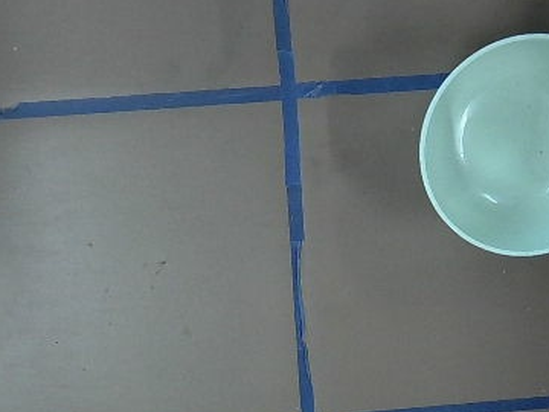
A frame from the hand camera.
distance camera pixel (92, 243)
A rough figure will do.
About 491 mm
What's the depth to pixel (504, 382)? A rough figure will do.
About 511 mm
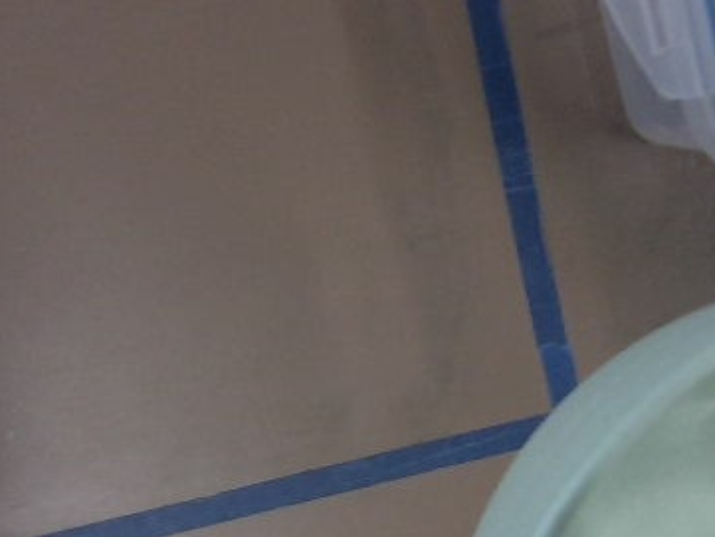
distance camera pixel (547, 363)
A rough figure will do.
About 291 mm
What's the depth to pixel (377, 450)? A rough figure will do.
About 292 mm
